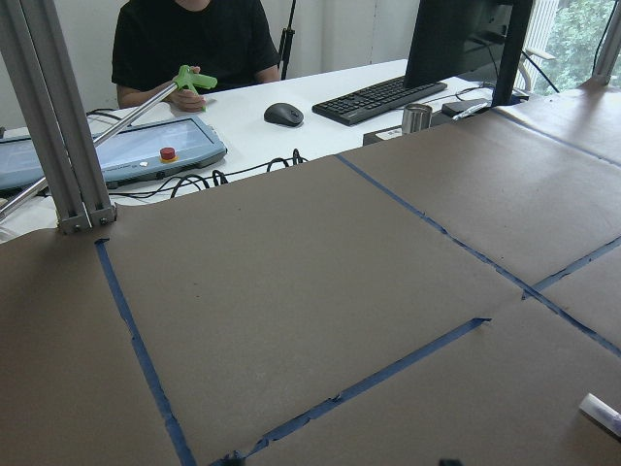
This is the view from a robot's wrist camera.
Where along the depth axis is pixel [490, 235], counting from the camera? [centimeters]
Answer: 59.9 cm.
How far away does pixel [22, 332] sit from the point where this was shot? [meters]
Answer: 0.452 m.
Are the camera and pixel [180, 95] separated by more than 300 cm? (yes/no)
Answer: No.
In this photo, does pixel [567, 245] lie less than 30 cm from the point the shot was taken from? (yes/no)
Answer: No.
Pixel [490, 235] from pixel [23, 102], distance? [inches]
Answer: 22.6 in.
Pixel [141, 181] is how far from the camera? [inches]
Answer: 35.1 in.
